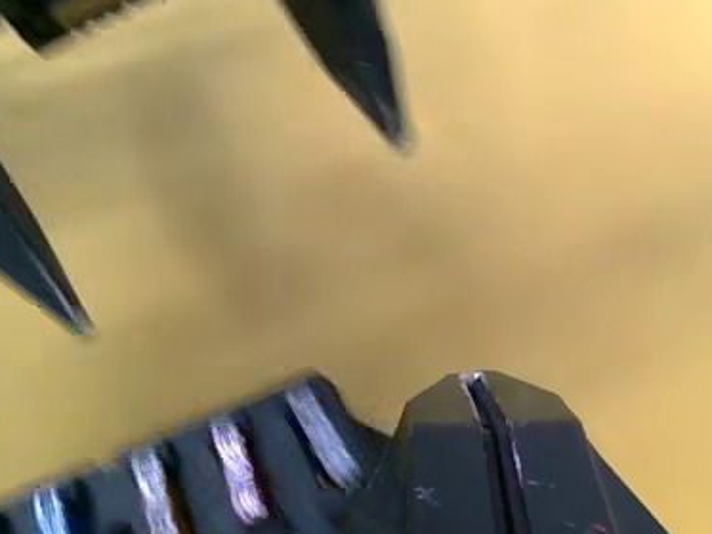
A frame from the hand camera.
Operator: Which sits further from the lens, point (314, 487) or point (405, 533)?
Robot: point (314, 487)
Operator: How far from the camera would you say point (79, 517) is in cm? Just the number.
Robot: 14.4
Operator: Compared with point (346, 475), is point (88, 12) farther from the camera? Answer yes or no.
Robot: yes
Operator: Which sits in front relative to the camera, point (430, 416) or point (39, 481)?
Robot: point (430, 416)
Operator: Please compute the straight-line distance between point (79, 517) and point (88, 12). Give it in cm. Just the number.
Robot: 12.0
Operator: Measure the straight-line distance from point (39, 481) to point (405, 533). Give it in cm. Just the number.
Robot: 14.5
